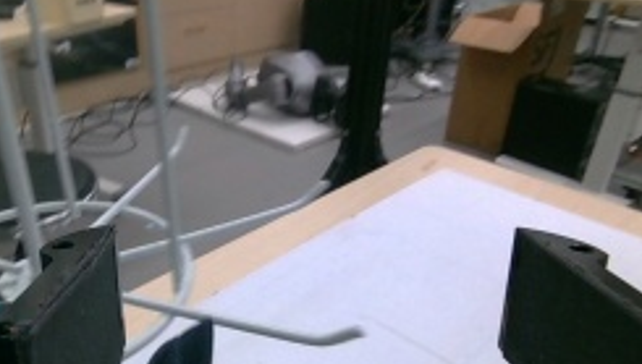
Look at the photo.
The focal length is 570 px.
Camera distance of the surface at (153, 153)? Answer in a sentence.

The distance between the lens and the surface at (153, 153) is 2.24 m.

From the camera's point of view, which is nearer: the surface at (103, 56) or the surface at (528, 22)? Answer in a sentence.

Comparing the surface at (103, 56) and the surface at (528, 22), the smaller distance from the camera belongs to the surface at (528, 22).

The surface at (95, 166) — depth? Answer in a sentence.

The surface at (95, 166) is at a depth of 2.11 m.

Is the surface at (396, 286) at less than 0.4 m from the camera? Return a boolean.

False

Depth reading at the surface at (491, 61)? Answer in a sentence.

The camera is separated from the surface at (491, 61) by 2.32 m.

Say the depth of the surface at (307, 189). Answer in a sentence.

Measured from the camera, the surface at (307, 189) is 2.08 m away.

